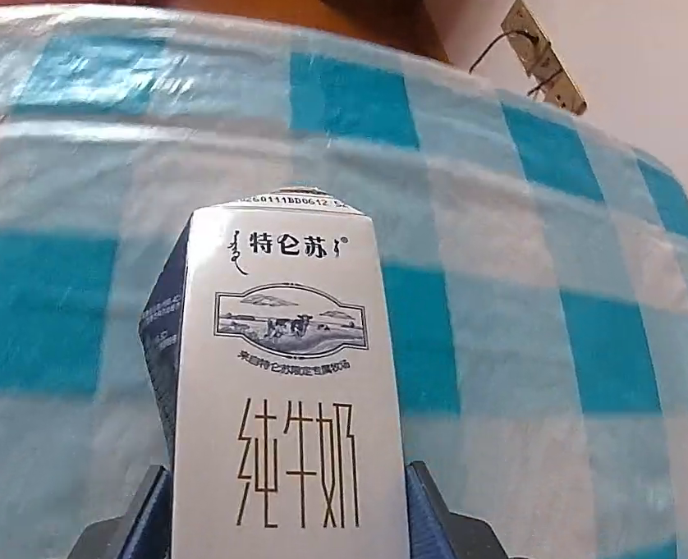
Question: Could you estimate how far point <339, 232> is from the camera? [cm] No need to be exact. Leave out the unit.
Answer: 14

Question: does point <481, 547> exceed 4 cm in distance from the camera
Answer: yes

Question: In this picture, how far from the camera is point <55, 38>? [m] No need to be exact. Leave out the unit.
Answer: 0.19

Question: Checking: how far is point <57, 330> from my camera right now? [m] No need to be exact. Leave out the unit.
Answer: 0.13

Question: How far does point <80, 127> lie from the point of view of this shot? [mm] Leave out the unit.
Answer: 167

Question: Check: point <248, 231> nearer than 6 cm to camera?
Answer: no

